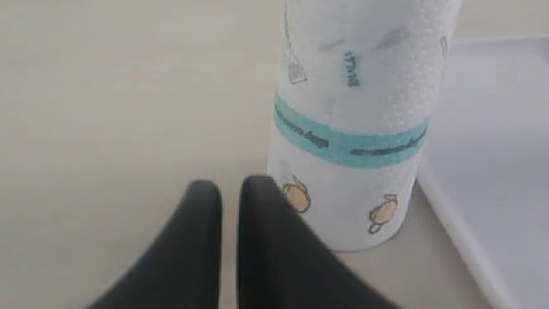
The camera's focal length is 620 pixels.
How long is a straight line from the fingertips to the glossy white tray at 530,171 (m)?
About 0.330 m.
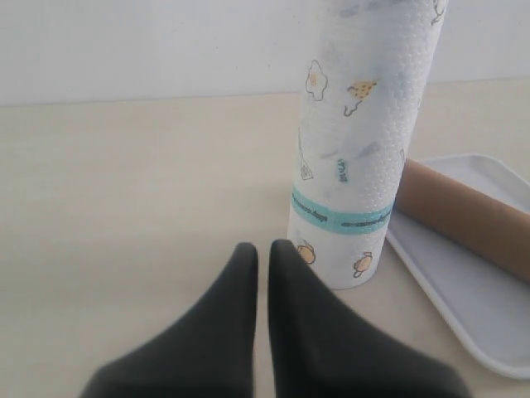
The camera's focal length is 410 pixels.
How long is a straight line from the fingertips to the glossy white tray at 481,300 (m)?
About 0.280 m.
